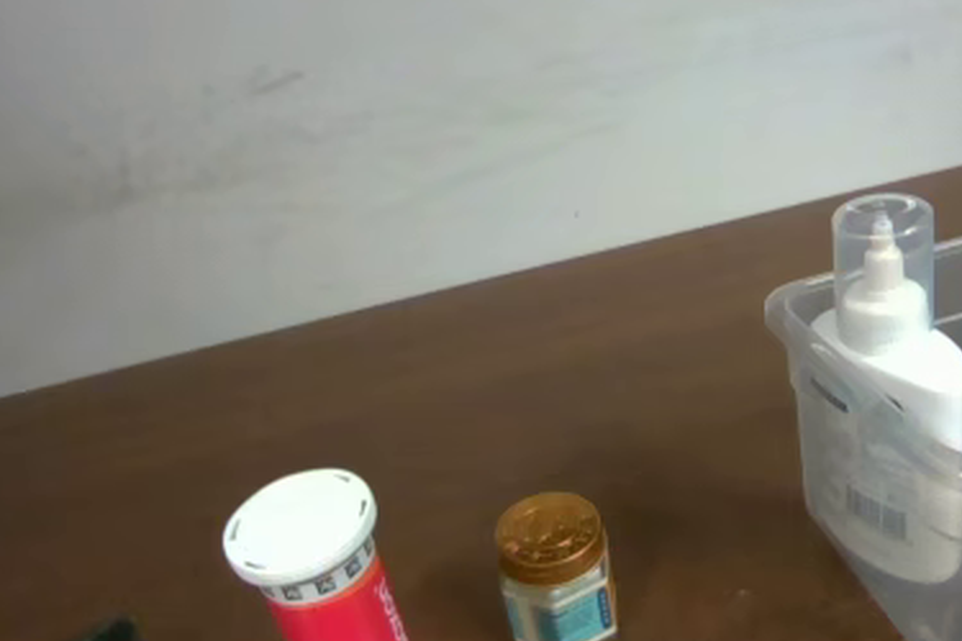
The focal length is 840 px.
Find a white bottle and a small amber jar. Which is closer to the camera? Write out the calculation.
White bottle: at (899, 514), depth: about 26.7 cm
Small amber jar: at (550, 526), depth: about 29.4 cm
Depths: 26.7 < 29.4
Closer: white bottle
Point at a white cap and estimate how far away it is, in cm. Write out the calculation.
Pixel: (306, 519)
Edges: (226, 556), (372, 498)
Span in pixels = sqrt((372 - 226)^2 + (556 - 498)^2) = 157 px
Real span: about 3.2 cm
Depth = focal length * real span / span in pixels = 840 * 3.2 / 157 = 17.1 cm
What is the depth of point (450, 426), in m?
0.460
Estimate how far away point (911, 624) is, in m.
0.284
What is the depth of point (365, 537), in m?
0.175
